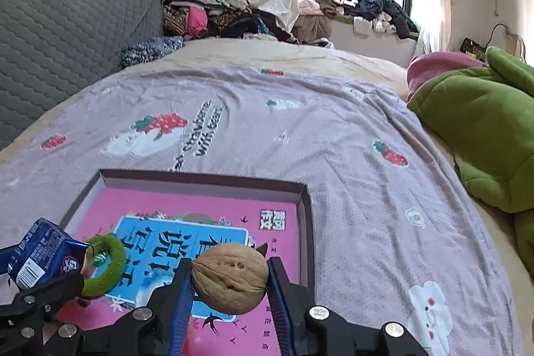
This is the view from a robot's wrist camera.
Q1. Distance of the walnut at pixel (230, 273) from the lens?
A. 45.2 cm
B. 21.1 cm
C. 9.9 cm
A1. C. 9.9 cm

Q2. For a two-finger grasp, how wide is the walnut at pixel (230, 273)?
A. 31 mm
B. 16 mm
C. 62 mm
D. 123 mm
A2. A. 31 mm

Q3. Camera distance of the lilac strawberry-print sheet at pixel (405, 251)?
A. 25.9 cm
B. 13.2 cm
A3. A. 25.9 cm

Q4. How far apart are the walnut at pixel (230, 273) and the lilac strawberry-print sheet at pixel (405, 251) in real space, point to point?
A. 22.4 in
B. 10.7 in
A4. B. 10.7 in

